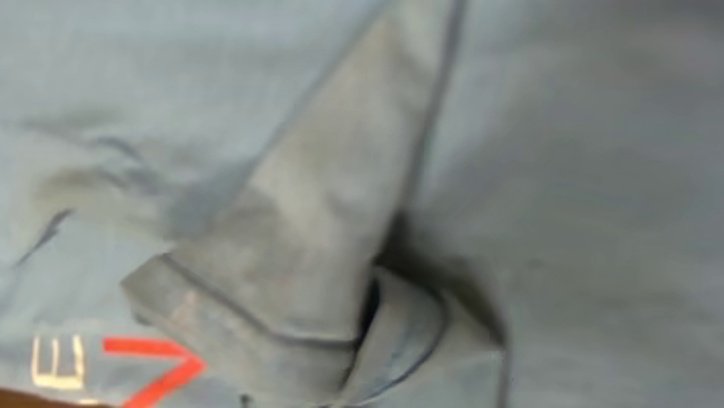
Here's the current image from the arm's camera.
Distance of the surface at (315, 225) from the lens?
Answer:
174 mm.
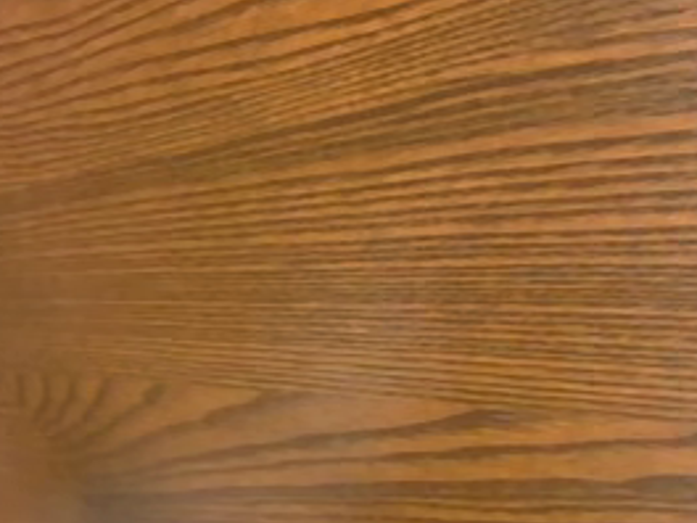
Distance of the surface at (436, 291) from the lens?
Answer:
238 mm.
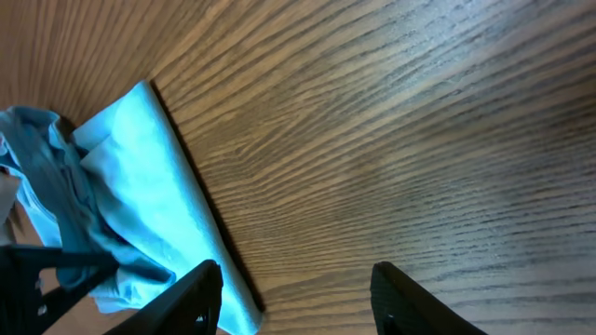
Distance of the surface at (477, 156) from the lens?
Answer:
117 mm.
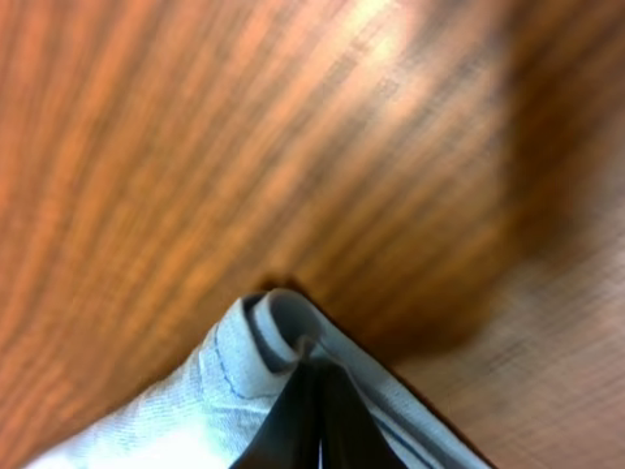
Distance of the surface at (237, 50) from the lens?
Answer:
73 mm.
